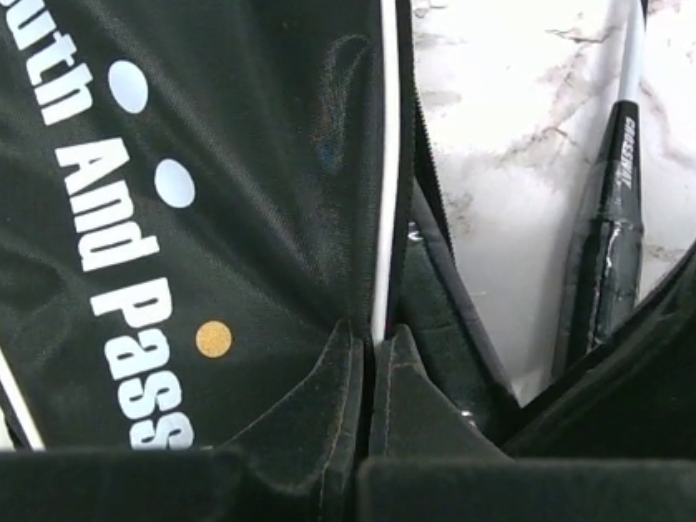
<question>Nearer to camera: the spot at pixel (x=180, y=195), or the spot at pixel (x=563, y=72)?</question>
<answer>spot at pixel (x=180, y=195)</answer>
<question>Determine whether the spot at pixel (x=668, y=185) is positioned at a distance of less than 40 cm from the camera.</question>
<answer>Yes.</answer>
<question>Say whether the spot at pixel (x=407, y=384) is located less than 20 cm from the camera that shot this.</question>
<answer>Yes.</answer>
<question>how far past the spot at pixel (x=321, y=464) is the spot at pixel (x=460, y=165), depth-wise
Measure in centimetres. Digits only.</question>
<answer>15.4</answer>
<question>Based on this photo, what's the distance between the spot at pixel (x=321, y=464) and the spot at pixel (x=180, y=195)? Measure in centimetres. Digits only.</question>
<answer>10.0</answer>
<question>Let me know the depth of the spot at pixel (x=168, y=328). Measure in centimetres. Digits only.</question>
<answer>15.7</answer>
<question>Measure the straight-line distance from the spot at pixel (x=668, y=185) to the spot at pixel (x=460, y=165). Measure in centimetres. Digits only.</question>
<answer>9.0</answer>
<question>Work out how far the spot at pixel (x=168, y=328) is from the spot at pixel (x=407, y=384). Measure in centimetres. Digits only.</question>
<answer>7.3</answer>
